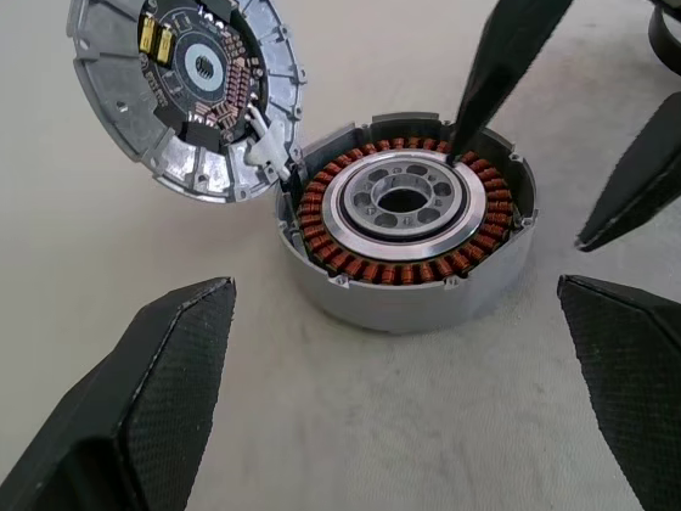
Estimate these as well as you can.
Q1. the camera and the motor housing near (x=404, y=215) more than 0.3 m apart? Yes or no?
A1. no

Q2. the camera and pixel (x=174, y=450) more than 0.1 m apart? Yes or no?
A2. no

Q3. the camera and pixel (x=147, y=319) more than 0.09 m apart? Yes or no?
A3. no

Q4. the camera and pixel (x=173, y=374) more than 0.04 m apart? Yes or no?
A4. yes

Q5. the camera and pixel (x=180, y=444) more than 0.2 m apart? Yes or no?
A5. no

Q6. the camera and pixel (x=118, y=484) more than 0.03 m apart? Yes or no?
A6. yes

